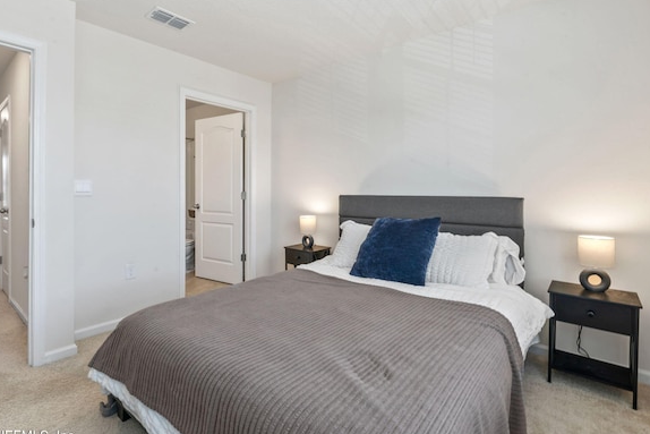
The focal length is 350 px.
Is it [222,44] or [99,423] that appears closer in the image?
[99,423]

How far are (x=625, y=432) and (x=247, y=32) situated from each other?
3.47 meters

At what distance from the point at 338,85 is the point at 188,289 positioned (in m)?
2.80

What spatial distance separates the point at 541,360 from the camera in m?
2.52

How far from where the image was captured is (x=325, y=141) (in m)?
3.70

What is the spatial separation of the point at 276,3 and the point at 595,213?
254 cm

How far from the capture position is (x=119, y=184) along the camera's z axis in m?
2.89

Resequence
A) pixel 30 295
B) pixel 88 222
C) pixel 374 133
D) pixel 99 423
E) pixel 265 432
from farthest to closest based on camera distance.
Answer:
pixel 374 133 > pixel 88 222 > pixel 30 295 > pixel 99 423 > pixel 265 432

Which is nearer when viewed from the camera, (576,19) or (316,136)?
(576,19)

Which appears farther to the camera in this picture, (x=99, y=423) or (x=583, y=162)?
(x=583, y=162)

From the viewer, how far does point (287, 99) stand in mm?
4040

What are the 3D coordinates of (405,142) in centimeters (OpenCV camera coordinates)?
(71, -66, 315)

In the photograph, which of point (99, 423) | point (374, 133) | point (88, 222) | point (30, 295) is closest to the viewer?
point (99, 423)

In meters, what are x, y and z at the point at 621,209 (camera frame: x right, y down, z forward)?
(1.86, -0.05, 2.30)

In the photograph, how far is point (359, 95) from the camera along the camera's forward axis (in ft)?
11.2

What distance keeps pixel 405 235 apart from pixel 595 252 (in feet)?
3.57

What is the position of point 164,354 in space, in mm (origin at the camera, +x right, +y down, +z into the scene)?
(-641, 547, 1388)

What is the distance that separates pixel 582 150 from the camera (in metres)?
2.40

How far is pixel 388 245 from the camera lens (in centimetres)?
244

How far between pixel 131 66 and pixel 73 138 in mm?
907

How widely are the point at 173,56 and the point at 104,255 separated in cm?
188

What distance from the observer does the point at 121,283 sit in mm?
2960

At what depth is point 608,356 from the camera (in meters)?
2.38
